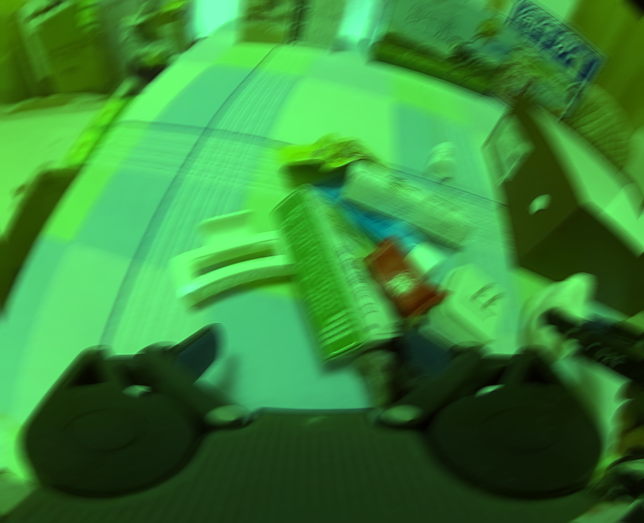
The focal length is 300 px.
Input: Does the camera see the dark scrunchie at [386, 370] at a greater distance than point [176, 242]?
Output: No
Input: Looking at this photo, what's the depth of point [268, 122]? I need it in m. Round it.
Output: 0.33 m
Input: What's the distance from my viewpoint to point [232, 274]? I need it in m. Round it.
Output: 0.19 m
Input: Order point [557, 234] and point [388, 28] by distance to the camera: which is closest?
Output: Point [557, 234]
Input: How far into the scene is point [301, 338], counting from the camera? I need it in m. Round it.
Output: 0.21 m
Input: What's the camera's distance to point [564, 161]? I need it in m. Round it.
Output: 0.22 m
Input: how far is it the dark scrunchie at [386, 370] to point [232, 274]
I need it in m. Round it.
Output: 0.12 m
